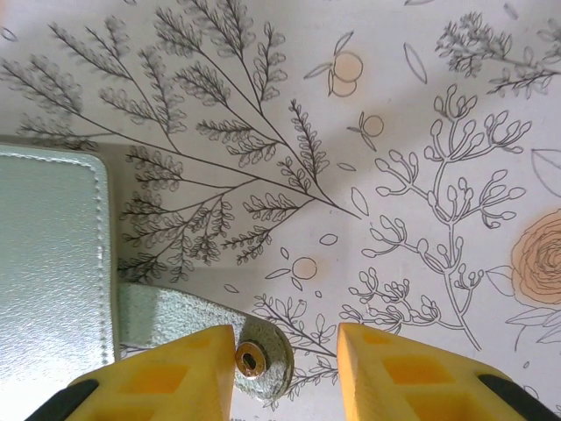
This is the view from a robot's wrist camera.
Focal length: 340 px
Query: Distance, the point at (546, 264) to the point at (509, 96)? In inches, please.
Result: 2.6 inches
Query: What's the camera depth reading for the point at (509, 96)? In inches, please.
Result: 4.4 inches
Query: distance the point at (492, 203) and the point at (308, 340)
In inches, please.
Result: 3.3 inches
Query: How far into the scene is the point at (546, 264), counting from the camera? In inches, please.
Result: 5.1 inches
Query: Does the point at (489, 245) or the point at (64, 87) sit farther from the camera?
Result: the point at (489, 245)
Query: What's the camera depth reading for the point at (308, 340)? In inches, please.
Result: 5.2 inches
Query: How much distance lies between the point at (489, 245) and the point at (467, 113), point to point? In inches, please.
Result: 1.9 inches
